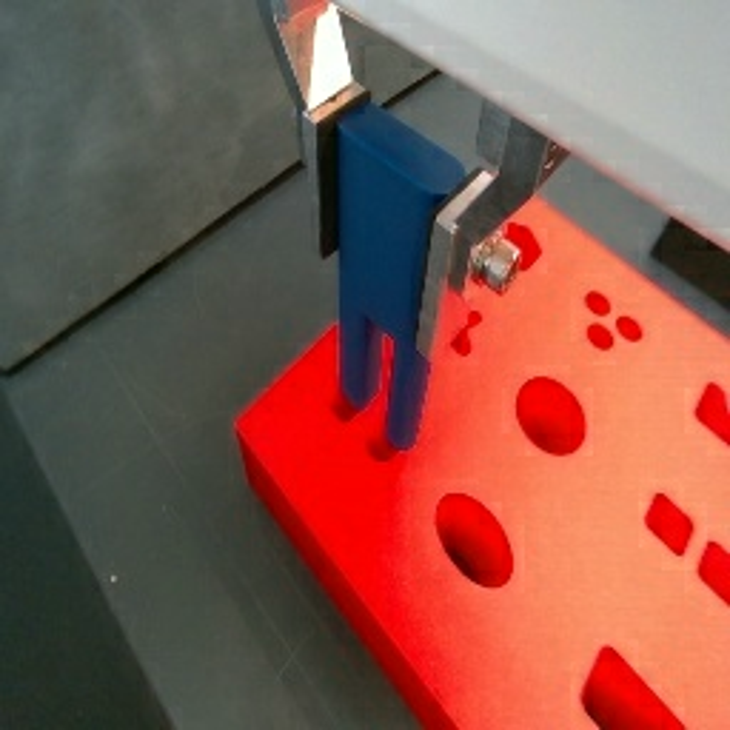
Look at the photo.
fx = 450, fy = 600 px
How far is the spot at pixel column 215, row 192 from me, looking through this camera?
~34.4 centimetres
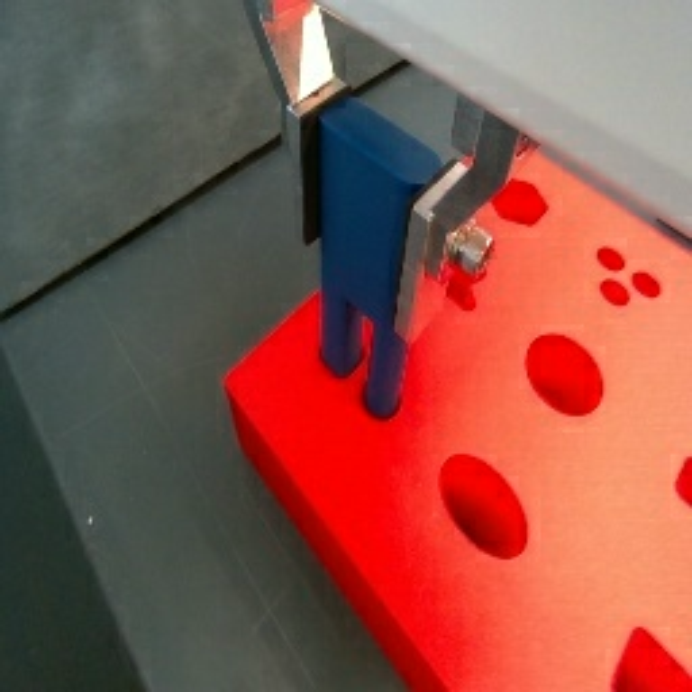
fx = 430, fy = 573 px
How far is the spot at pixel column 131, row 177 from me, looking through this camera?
~29.3 centimetres
